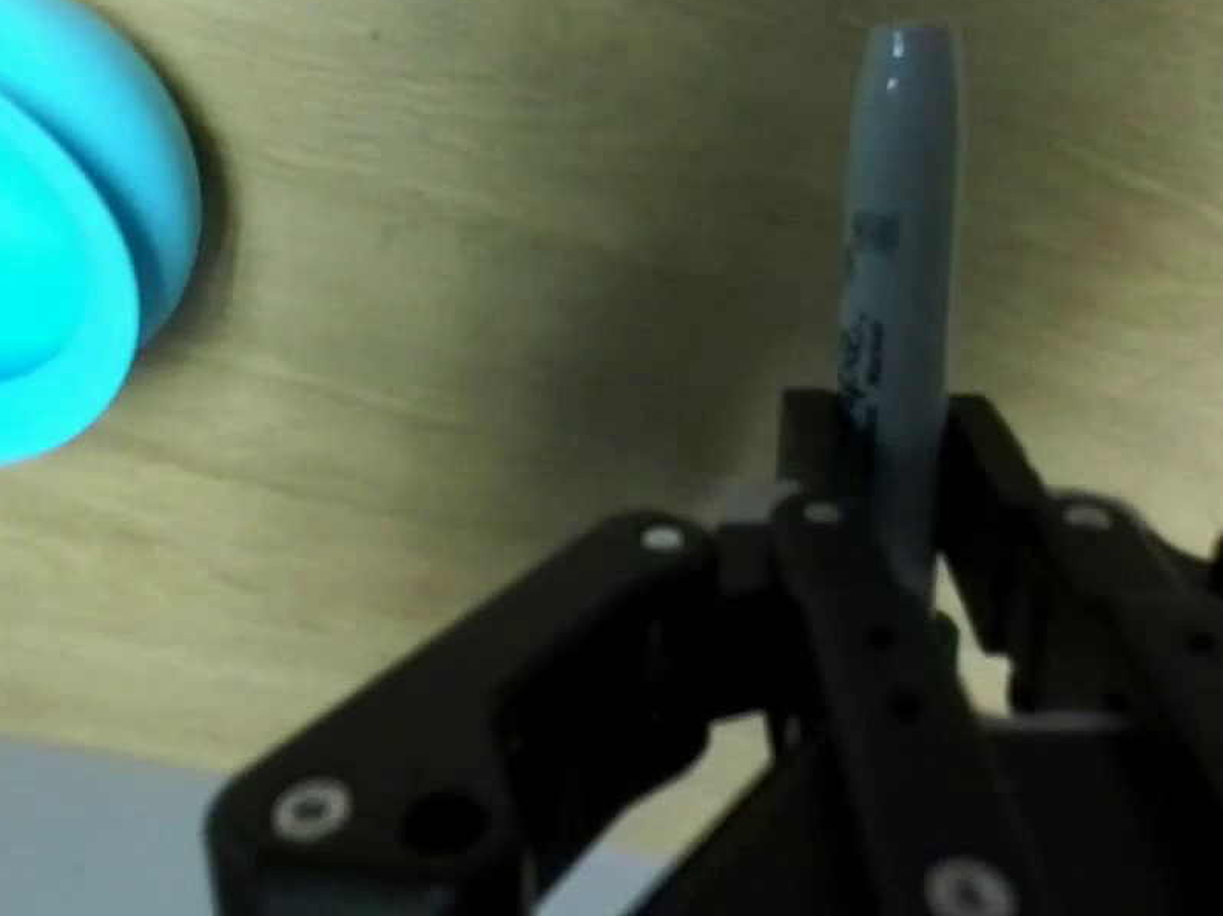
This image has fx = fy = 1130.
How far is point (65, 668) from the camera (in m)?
0.378
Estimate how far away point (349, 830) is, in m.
0.082
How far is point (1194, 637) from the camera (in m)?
0.098
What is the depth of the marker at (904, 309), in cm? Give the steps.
True size ≈ 1.5 cm
Edges: (841, 307), (949, 312)
Apparent size = √((949 − 841)² + (312 − 307)²) = 108 px
Depth = focal length × true size / apparent size = 1130 × 1.5 / 108 = 15.7 cm
